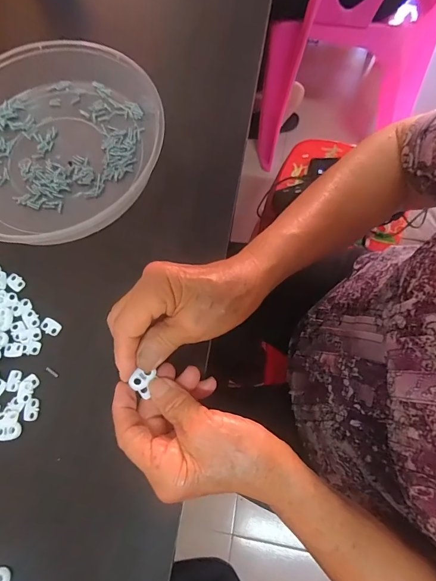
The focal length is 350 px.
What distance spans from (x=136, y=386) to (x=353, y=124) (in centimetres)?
150.5

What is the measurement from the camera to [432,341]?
24.5cm

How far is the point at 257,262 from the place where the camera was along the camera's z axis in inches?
9.98

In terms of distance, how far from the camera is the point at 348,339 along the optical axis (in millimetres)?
344

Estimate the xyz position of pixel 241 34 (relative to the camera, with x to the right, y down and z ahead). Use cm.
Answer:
(4.6, -52.6, 78.9)

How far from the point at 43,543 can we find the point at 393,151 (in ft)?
1.437

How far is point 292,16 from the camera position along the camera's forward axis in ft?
3.204

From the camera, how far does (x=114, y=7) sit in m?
0.730

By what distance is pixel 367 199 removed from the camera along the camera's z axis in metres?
0.300

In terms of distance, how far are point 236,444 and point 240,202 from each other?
1.166 metres

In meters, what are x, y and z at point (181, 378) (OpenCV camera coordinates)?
(-0.029, 0.070, 0.263)

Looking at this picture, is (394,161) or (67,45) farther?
(67,45)

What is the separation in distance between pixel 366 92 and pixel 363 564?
150.3cm

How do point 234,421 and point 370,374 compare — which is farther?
point 370,374

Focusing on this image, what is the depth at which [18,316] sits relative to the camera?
31.5 cm

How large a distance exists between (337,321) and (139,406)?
0.229 meters

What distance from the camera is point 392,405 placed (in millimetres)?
265

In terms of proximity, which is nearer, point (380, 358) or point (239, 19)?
point (380, 358)

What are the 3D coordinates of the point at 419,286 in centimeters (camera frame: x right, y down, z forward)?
(14.5, 0.0, 26.2)

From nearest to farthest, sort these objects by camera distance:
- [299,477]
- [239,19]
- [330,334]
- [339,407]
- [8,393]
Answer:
[299,477]
[8,393]
[339,407]
[330,334]
[239,19]

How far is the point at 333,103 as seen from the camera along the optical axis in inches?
54.57

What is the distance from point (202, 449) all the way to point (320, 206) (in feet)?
0.665

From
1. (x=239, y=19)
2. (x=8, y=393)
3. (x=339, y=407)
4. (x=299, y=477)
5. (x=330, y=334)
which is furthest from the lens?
(x=239, y=19)
